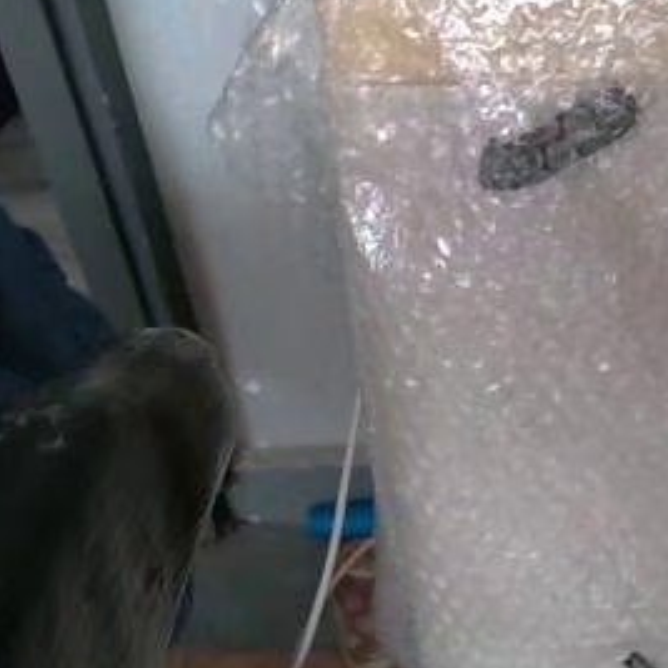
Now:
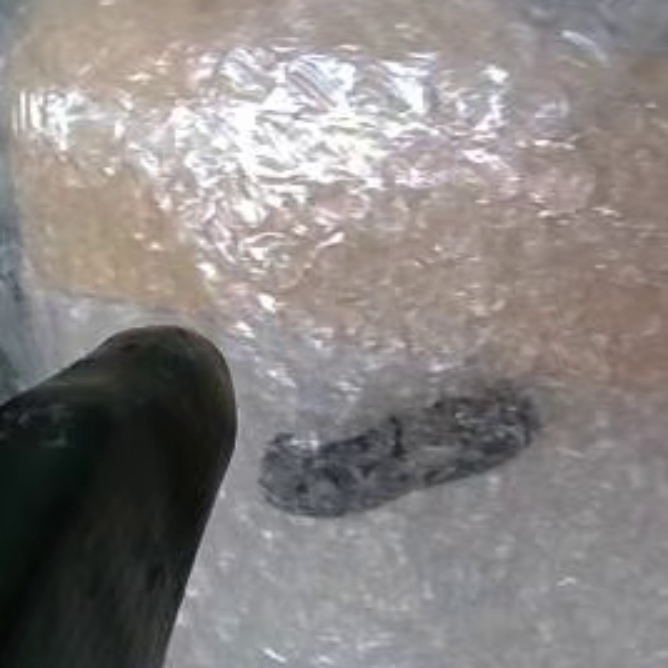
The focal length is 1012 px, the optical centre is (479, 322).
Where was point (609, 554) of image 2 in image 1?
out of view
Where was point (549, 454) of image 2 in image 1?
[649, 122]
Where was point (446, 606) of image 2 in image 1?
[598, 243]
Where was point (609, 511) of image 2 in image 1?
out of view
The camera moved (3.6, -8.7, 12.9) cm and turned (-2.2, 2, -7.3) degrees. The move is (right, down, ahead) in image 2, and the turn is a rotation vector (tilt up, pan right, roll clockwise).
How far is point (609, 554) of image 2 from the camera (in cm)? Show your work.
Match in image 1: out of view, so can't triangulate
Depth by eye ~ 17.9 cm
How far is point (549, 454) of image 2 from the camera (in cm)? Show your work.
Match in image 1: (649, 122)
Lens distortion: small
Without the rotation = (649, 122) rotated by (2.2, -2, 7.3) degrees = (641, 104)
Parallax in y = 104 - 454 = -350 px
Pixels from centre = 104 - 322 = -218 px
Depth = (focal length * move down - pixels from centre * move ahead) / parallax = (1012 * (-8.7) - (-218) * 12.9) / (-350) = (-8804.4 - (-2812.2)) / (-350) = -5992.2 / (-350) = 17.1 cm
